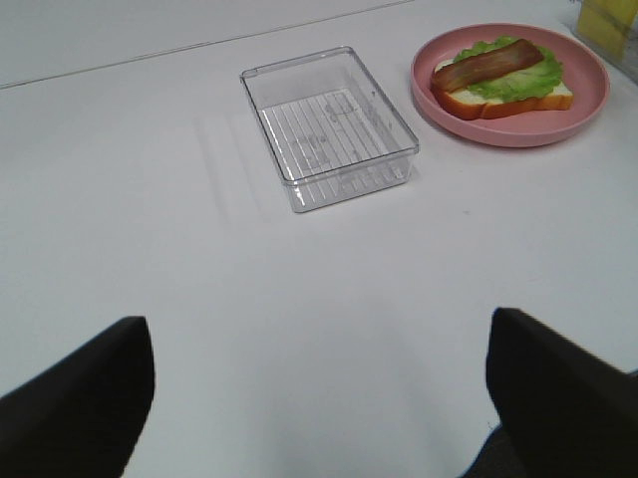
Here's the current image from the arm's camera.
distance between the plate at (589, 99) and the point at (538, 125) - 2.6 inches
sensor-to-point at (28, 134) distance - 22.5 inches
